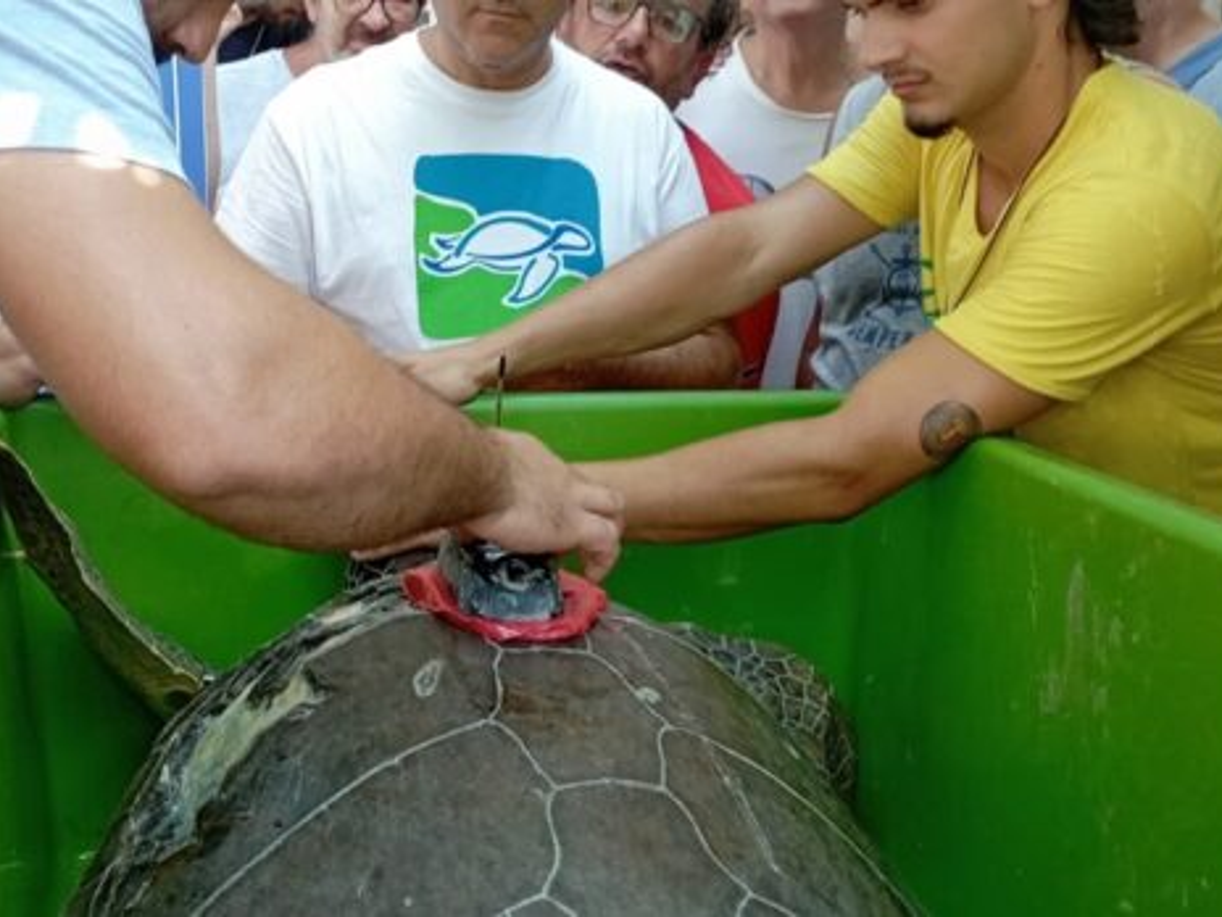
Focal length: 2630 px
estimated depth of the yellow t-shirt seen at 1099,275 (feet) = 7.6
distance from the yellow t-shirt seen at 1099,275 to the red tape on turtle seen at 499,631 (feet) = 2.2
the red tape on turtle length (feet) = 0.5
